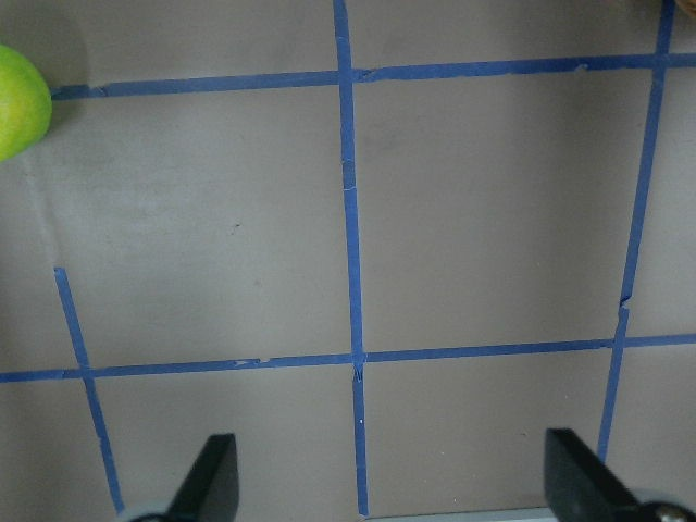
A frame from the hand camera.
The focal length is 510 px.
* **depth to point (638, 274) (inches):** 17
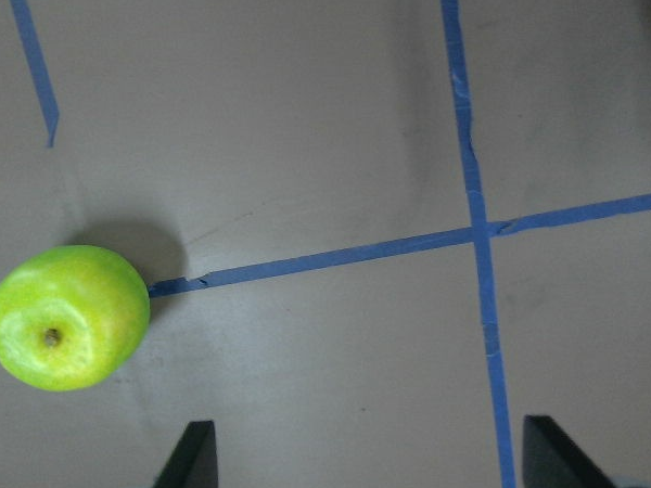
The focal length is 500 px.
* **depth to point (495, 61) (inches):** 12
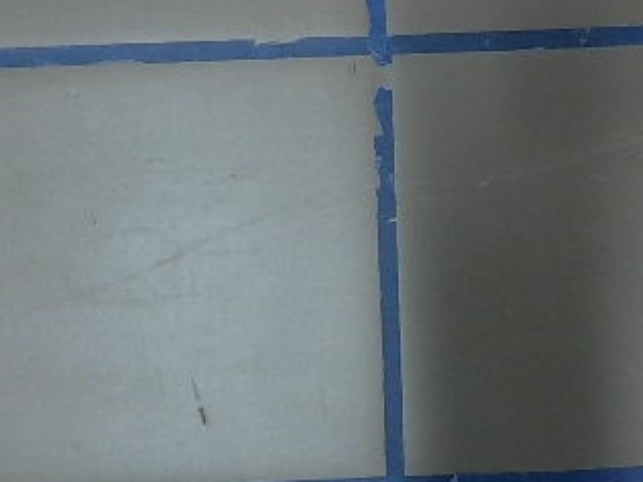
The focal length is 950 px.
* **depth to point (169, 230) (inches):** 20
